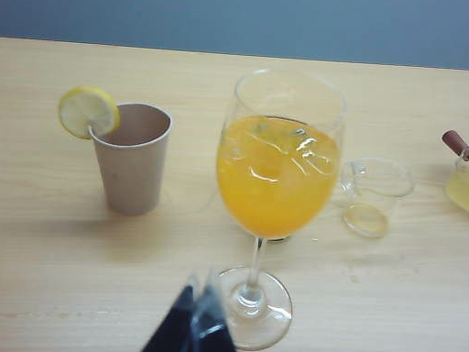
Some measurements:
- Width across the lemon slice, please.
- Edge to edge, the lemon slice spans 5.5 cm.
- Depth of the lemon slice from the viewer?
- The camera is separated from the lemon slice by 37.5 cm.
